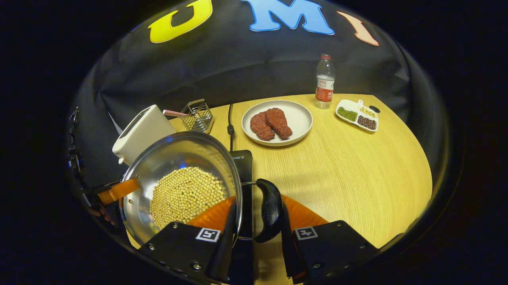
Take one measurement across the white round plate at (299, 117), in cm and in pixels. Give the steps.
True span ≈ 20.7 cm
Edge pixels: (241, 123), (312, 123)
Apparent span = 312 - 241 = 71 px
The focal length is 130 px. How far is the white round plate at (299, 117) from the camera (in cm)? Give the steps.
Distance = focal length * true span / apparent span = 130 * 20.7 / 71 = 37.9 cm
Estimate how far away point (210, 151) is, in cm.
19.9
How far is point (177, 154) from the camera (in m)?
0.23
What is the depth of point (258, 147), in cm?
33.6
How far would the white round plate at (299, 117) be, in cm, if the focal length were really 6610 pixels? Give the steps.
Distance = focal length * true span / apparent span = 6610 * 20.7 / 71 = 1927.1 cm
